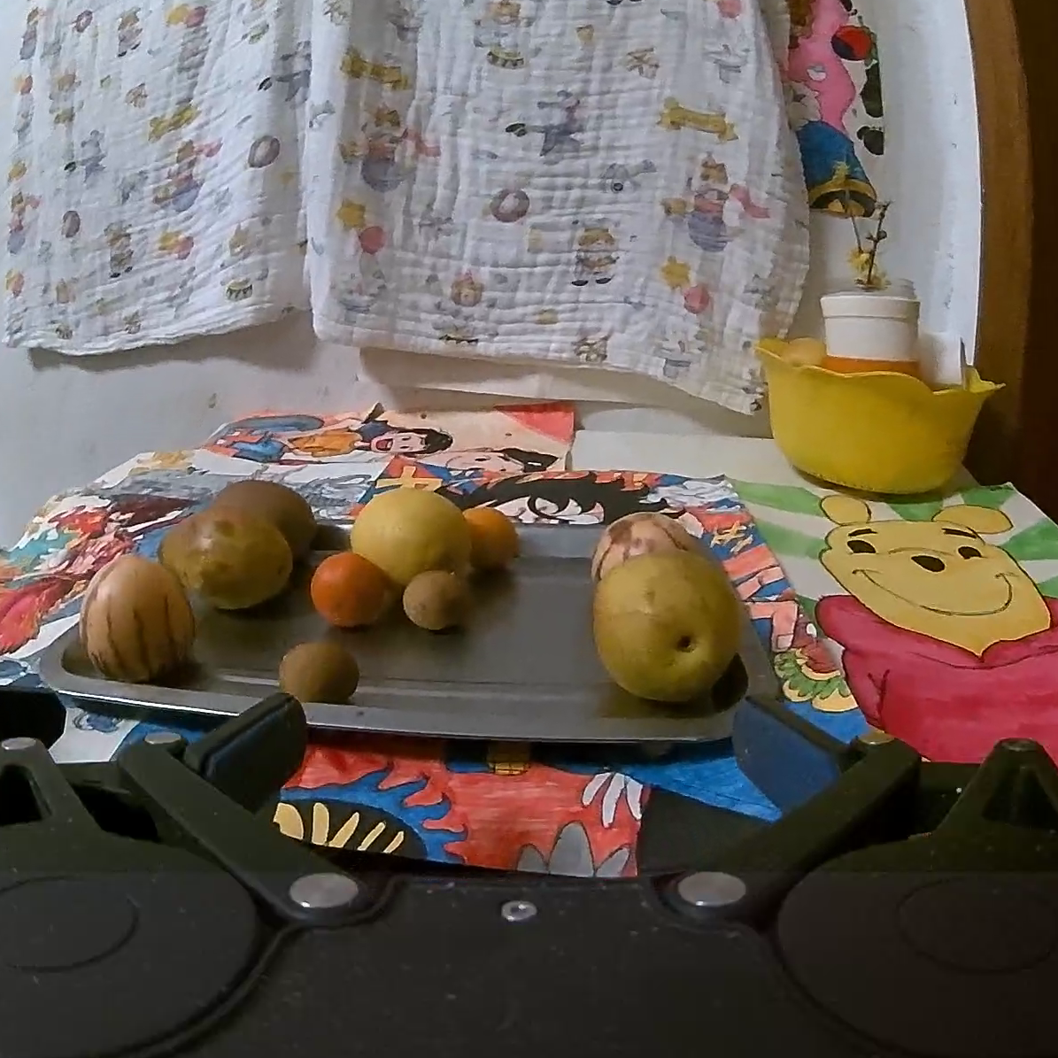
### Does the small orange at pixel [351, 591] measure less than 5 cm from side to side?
Yes

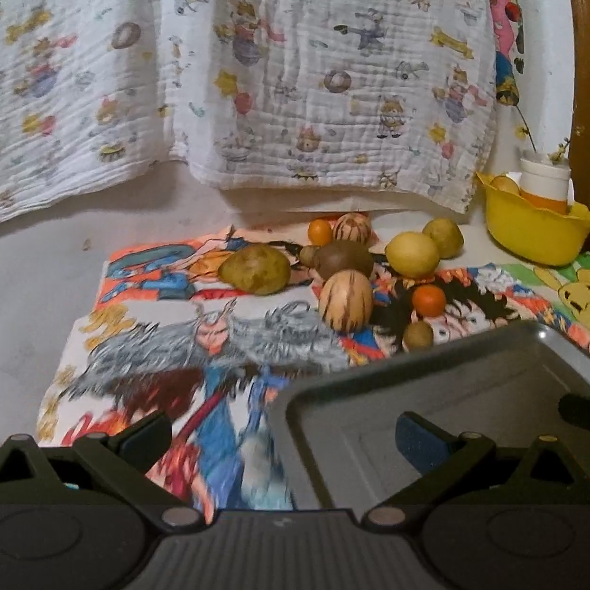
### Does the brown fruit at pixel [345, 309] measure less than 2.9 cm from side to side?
No

